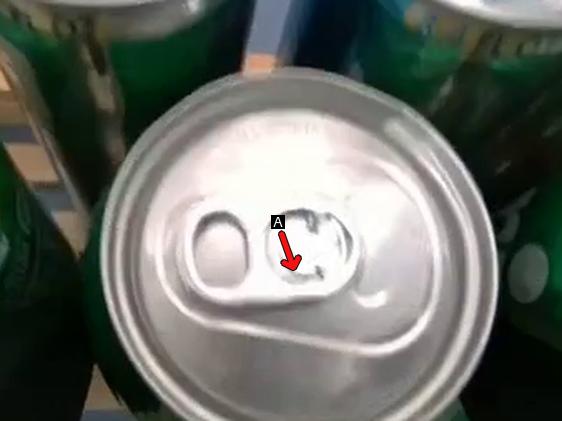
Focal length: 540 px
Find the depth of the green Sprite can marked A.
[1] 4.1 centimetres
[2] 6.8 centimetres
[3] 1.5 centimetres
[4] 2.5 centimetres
2
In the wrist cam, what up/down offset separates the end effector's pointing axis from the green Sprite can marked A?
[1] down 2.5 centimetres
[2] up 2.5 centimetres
2
